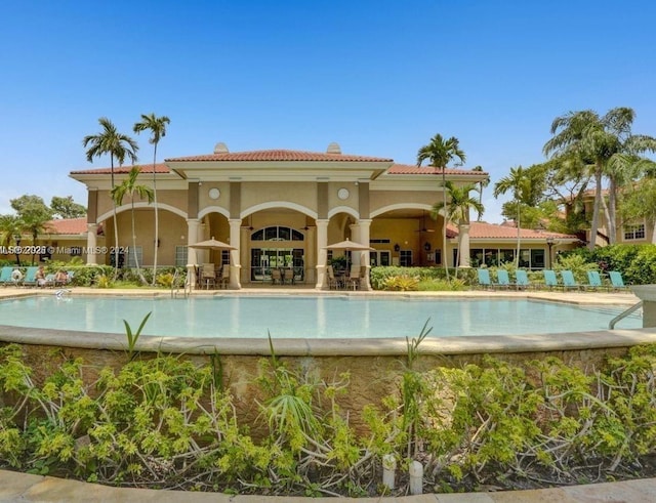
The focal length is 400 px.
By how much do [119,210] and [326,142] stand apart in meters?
13.0

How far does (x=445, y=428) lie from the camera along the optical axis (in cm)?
268

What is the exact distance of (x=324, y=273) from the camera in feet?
68.1

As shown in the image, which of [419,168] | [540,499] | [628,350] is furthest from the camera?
[419,168]

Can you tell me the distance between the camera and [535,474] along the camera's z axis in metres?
2.71

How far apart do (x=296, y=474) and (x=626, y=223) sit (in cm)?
3781

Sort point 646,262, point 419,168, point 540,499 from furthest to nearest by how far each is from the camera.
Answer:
1. point 419,168
2. point 646,262
3. point 540,499

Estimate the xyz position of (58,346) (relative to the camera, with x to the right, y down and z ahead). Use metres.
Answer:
(-2.12, 0.75, 3.16)

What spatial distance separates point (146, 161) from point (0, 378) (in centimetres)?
2126

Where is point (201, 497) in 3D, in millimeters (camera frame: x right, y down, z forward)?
(-688, 1337, 2180)

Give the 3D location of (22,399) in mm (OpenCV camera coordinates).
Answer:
(-2386, 1151, 3127)

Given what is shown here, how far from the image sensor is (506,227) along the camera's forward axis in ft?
106

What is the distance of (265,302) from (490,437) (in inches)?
537

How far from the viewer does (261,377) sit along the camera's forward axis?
281 centimetres

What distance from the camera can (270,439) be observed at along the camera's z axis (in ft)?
8.55

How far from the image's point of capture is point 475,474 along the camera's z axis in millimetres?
2670

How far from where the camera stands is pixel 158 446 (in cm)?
252

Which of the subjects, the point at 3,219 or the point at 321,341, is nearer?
the point at 321,341

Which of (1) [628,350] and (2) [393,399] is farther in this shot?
(1) [628,350]

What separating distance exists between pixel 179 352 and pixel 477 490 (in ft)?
7.32

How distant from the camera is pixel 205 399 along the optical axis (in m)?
2.95

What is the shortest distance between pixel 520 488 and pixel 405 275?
18.3 meters

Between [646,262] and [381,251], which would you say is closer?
[646,262]
